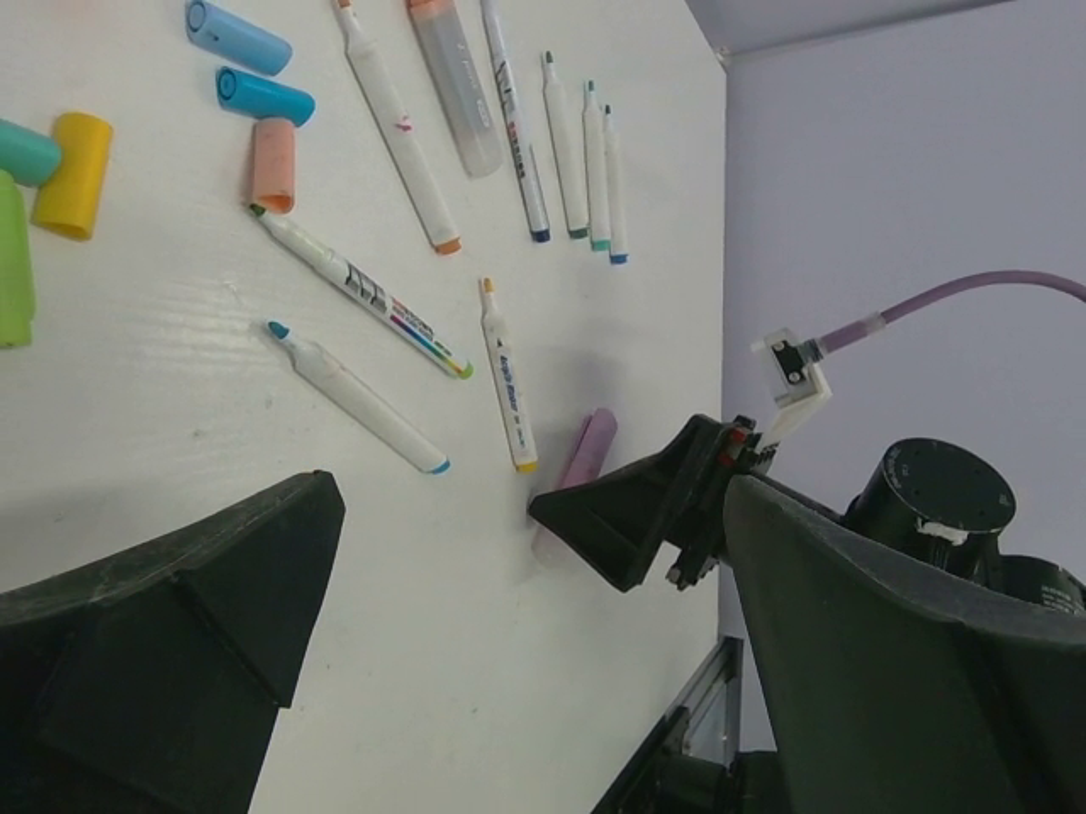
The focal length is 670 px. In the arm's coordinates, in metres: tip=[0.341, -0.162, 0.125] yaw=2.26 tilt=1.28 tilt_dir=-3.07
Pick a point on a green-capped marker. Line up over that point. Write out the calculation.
Green-capped marker: pixel (17, 278)
Where the gripper would land: (194, 464)
Gap right in the picture ≈ -0.051 m
Gap up in the picture ≈ 0.048 m
Picture right, in the arm's axes = (cos(yaw), sin(yaw)) = (cos(2.26), sin(2.26)) = (-0.636, 0.772)
Picture up, in the arm's axes = (-sin(yaw), cos(yaw)) = (-0.772, -0.636)
Move = gap right × picture right + gap up × picture up = -0.051 × (-0.636, 0.772) + 0.048 × (-0.772, -0.636) = (-0.005, -0.070) m
Target = tip + move = (0.341, -0.162) + (-0.005, -0.070) = (0.336, -0.232) m
Length of the move = √((-0.005)² + (-0.070)²) = 0.070 m
Lined up already (within 0.02 m)? 0.070 ≥ 0.02, so no
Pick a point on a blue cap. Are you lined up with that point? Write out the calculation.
Blue cap: pixel (246, 94)
Where the gripper would land: (194, 464)
Gap right in the picture ≈ 0.008 m
Gap up in the picture ≈ 0.118 m
Picture right, in the arm's axes = (cos(yaw), sin(yaw)) = (cos(2.26), sin(2.26)) = (-0.636, 0.772)
Picture up, in the arm's axes = (-sin(yaw), cos(yaw)) = (-0.772, -0.636)
Move = gap right × picture right + gap up × picture up = 0.008 × (-0.636, 0.772) + 0.118 × (-0.772, -0.636) = (-0.096, -0.069) m
Target = tip + move = (0.341, -0.162) + (-0.096, -0.069) = (0.245, -0.231) m
Length of the move = √((-0.096)² + (-0.069)²) = 0.118 m
Lined up (within 0.02 m)? 0.118 ≥ 0.02, so no
